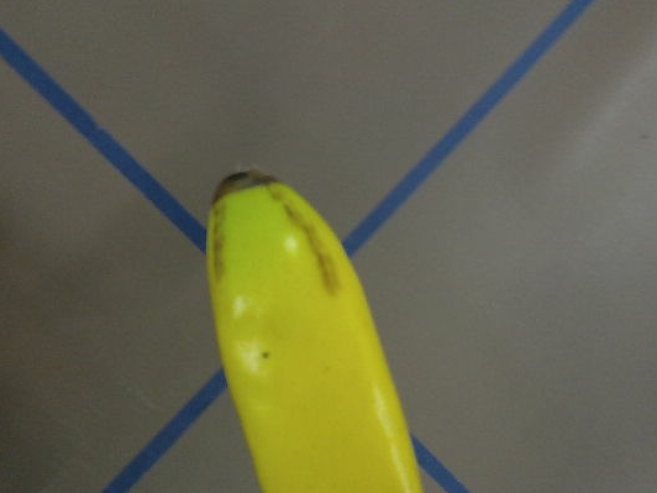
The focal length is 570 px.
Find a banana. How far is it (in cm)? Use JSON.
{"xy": [311, 386], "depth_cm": 13.9}
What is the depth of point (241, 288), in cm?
13.7
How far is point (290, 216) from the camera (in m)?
0.138
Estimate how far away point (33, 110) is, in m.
0.282
